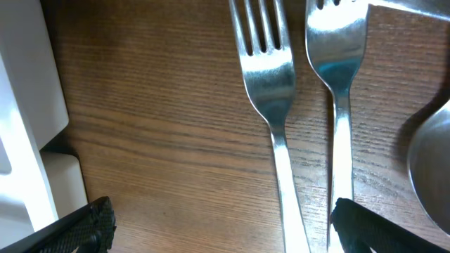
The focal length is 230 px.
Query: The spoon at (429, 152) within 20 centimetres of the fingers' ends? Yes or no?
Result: yes
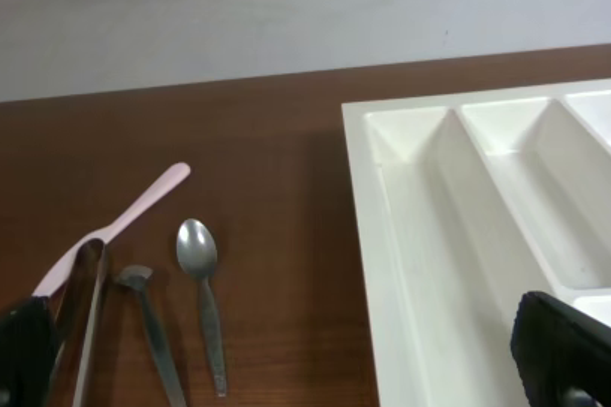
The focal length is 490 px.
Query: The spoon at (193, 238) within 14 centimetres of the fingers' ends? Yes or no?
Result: no
